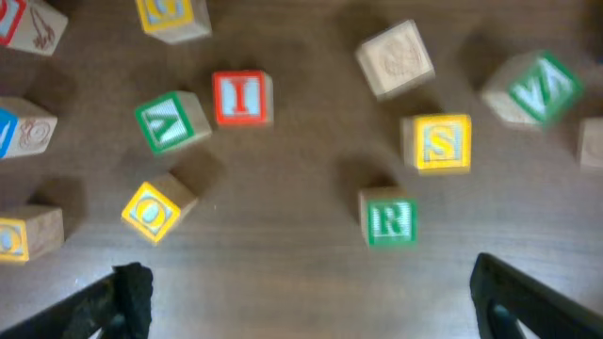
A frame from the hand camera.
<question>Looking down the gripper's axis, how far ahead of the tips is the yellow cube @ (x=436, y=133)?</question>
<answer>100 mm</answer>
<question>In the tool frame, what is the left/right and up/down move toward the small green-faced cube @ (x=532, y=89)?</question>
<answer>Right by 131 mm / up by 38 mm</answer>
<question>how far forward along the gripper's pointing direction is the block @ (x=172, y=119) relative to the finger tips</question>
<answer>109 mm</answer>
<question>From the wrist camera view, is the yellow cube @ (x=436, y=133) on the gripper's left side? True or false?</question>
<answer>False</answer>
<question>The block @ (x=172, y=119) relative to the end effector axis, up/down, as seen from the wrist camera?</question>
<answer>Up by 18 mm</answer>
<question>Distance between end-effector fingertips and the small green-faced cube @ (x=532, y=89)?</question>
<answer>171 mm</answer>
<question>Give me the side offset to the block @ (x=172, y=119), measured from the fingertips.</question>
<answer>Left by 78 mm</answer>
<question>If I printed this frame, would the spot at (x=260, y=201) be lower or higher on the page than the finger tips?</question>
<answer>Higher</answer>
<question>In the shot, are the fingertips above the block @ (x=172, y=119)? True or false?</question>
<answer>False</answer>
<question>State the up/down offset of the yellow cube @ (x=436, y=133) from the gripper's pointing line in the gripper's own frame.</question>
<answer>Up by 13 mm</answer>
